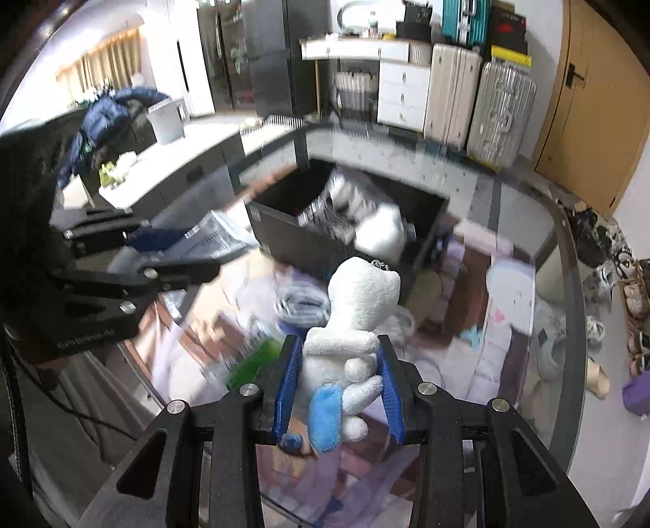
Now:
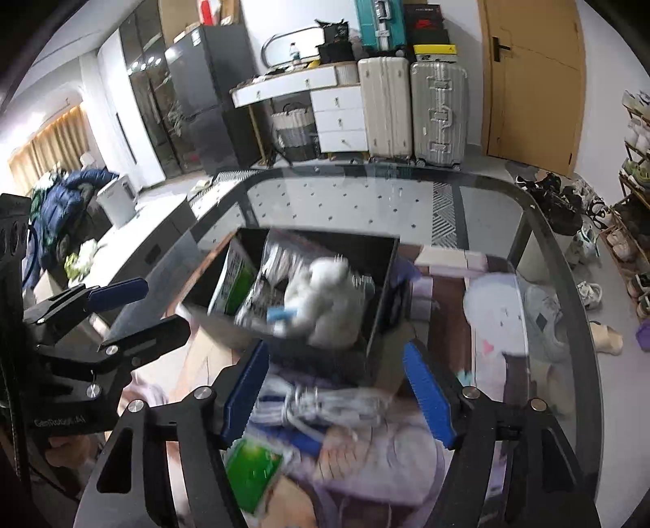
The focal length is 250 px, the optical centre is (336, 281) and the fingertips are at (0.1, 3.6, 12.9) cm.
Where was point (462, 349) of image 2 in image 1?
[479, 308]
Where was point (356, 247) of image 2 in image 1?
[410, 199]
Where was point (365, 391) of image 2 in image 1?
[399, 307]
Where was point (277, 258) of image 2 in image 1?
[341, 188]
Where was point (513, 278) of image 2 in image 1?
[532, 271]
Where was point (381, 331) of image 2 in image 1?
[423, 263]
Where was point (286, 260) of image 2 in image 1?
[349, 191]
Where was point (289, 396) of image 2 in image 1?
[326, 304]
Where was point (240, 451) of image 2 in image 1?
[266, 347]
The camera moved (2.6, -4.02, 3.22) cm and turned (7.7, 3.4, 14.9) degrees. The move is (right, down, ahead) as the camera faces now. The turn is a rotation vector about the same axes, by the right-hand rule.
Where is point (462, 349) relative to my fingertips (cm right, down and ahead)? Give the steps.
In image 1: (479, 308)
Lens distortion: too large to triangulate
Depth ≈ 20.7 cm
Right of the camera ≈ 11.8 cm
Down from the camera ≈ 6.4 cm
From the fingertips = (right, down, depth) - fingertips = (11.8, 6.4, 20.7) - (0.1, 3.6, 12.9) = (11.7, 2.8, 7.8) cm
Is that point where the fingertips would close? no
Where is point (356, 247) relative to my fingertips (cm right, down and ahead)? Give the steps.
In image 1: (410, 199)
Lens distortion: too large to triangulate
Depth ≈ 23.5 cm
Right of the camera = (x - centre x) * depth / focal length = (356 - 336) * 23.5 / 250 = 1.9 cm
Down from the camera = (y - centre y) * depth / focal length = (247 - 281) * 23.5 / 250 = -3.2 cm
From the fingertips = (right, down, depth) - fingertips = (1.9, -3.2, 23.5) - (0.1, 3.6, 12.9) = (1.8, -6.8, 10.6) cm
Is that point where the fingertips would close? no
